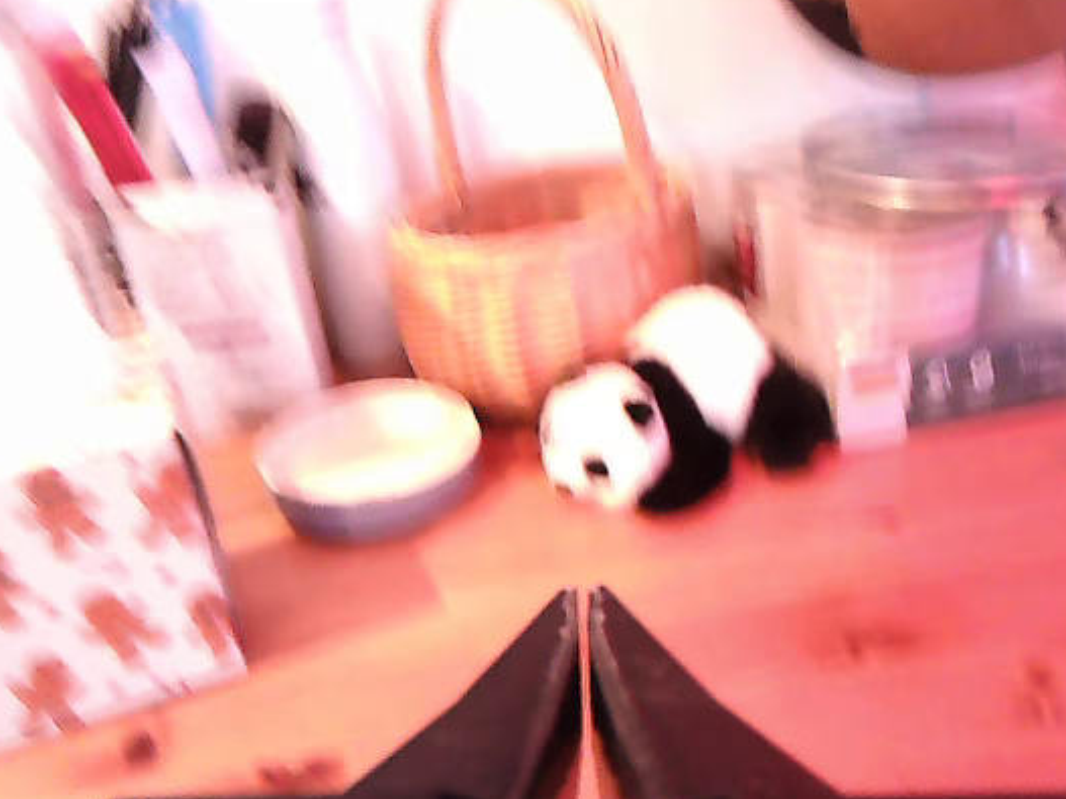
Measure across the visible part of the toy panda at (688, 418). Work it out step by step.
Actual span ≈ 13.4 cm
Edges: (590, 500), (774, 348)
Apparent span = √((774 − 590)² + (500 − 348)²) = 239 px
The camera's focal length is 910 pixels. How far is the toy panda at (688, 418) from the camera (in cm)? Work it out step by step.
Depth = focal length × actual span / apparent span = 910 × 13.4 / 239 = 51.0 cm
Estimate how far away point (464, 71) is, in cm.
63.8
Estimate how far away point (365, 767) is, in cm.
34.4
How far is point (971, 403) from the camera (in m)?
0.52
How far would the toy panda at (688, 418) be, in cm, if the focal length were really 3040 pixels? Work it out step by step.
Depth = focal length × actual span / apparent span = 3040 × 13.4 / 239 = 170.4 cm
